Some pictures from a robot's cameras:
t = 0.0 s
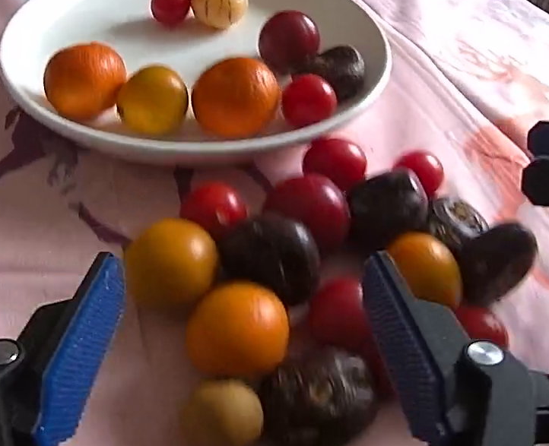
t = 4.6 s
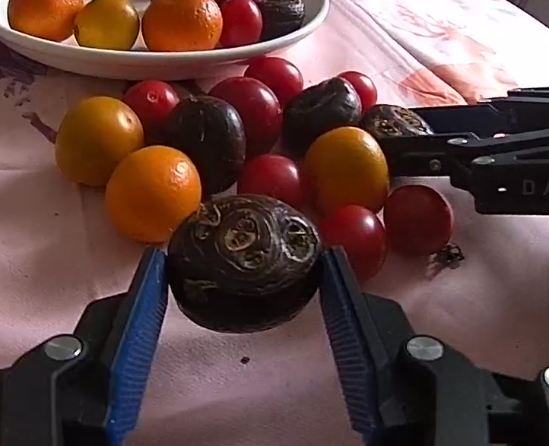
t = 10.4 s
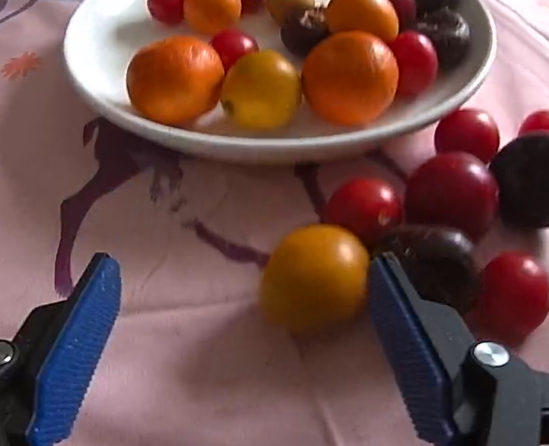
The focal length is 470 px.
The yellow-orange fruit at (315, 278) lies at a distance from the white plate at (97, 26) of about 22 centimeters.
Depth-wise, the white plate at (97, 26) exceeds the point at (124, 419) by 11 centimeters.
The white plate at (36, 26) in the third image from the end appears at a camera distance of 27 centimeters.
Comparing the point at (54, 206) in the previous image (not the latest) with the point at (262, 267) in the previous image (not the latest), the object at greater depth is the point at (54, 206) in the previous image (not the latest).
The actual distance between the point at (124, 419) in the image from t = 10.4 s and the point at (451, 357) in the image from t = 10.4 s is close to 11 centimeters.
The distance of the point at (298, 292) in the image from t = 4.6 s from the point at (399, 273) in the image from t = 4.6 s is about 8 centimeters.
